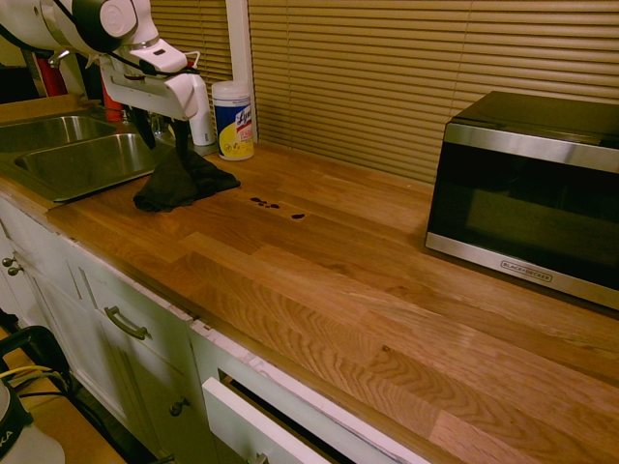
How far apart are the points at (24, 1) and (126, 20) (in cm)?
12.1
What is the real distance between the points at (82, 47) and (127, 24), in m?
0.070
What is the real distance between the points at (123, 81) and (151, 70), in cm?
11.5
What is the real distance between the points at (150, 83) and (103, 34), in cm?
14.5
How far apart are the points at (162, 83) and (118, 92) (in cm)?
13.7
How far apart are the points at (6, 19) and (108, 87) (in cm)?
21.2
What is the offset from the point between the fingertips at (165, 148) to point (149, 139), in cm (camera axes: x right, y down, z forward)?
-3.6, -1.9, 0.5
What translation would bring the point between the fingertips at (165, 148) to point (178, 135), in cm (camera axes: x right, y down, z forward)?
4.5, -1.2, -5.7
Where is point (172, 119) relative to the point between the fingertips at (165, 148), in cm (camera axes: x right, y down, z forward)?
4.4, -3.5, -8.4
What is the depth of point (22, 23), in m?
0.518
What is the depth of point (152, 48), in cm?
63.0
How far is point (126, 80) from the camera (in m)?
0.692
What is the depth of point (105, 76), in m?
0.709
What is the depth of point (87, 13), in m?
0.498
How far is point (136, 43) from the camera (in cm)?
61.3
